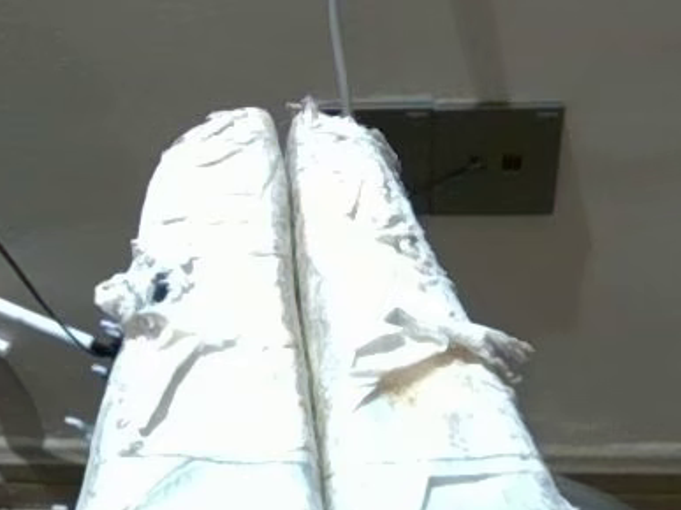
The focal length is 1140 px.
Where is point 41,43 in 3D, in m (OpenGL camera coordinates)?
(-0.200, 0.140, -0.743)

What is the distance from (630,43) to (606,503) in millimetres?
370

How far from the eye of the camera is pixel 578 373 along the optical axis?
930 millimetres

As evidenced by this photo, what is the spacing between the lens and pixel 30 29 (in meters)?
0.735

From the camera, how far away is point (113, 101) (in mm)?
771

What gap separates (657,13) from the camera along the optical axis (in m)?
0.737

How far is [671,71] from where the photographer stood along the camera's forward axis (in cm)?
76.2

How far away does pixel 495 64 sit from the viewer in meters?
0.758

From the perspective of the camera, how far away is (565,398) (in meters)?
0.947

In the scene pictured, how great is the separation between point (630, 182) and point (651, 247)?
0.200 feet

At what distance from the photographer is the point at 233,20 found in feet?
2.407

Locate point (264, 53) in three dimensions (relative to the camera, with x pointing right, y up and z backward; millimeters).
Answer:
(-52, 130, -749)

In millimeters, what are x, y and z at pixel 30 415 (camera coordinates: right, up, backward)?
(-262, -137, -943)

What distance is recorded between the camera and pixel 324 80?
2.513 feet
